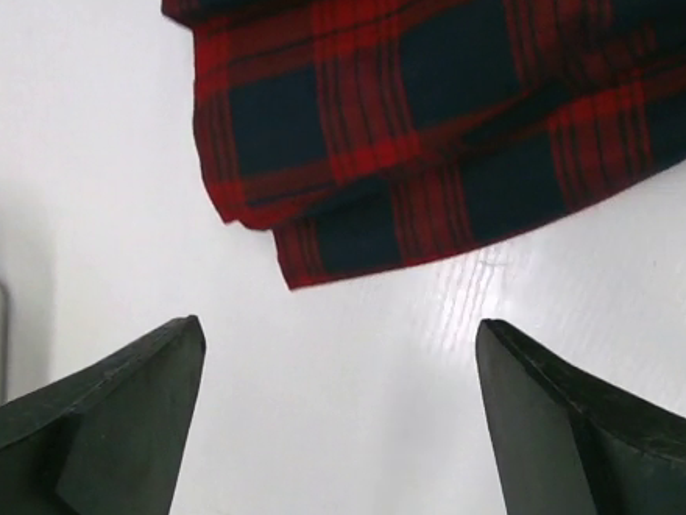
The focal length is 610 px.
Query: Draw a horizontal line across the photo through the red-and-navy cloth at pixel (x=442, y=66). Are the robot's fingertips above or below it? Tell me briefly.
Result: The robot's fingertips appear below the red-and-navy cloth at pixel (x=442, y=66) in the photo.
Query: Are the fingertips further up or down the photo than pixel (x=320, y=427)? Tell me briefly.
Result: The fingertips are further up in the photo.
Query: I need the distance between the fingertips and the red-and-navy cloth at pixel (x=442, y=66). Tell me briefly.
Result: About 146 mm.
